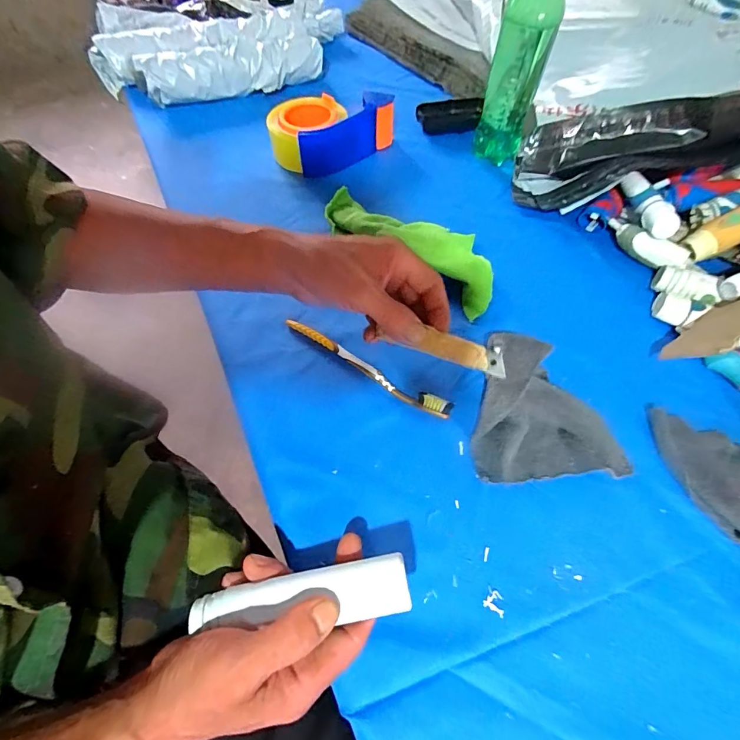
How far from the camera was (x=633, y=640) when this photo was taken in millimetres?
294

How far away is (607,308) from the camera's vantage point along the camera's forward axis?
1.487ft

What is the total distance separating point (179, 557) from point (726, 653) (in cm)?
39.8

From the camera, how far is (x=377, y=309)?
0.328 m

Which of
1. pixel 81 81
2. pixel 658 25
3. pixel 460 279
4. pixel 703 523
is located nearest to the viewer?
pixel 703 523

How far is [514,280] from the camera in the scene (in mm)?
484

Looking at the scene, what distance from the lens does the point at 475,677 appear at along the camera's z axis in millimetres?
281

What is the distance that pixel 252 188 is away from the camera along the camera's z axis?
1.796 feet

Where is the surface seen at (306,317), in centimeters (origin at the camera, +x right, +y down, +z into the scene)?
(-6.6, -5.5, 43.7)

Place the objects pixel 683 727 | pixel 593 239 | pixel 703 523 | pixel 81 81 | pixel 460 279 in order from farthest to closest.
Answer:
pixel 81 81, pixel 593 239, pixel 460 279, pixel 703 523, pixel 683 727

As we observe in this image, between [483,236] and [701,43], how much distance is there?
1.586 ft

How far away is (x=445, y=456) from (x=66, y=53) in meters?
2.365

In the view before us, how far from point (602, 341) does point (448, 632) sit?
0.317 meters

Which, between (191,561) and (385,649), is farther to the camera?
(191,561)

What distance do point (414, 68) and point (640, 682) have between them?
2.690ft

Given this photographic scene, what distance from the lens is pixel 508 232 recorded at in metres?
0.510

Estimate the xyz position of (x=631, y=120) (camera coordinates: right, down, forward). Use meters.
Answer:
(0.303, -0.289, 0.488)

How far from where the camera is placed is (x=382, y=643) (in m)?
0.292

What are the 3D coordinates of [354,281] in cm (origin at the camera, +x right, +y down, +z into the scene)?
(-1.2, -6.6, 31.6)

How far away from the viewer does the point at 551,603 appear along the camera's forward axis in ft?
1.004

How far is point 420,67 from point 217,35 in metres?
0.321

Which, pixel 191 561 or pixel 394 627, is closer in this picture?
pixel 394 627
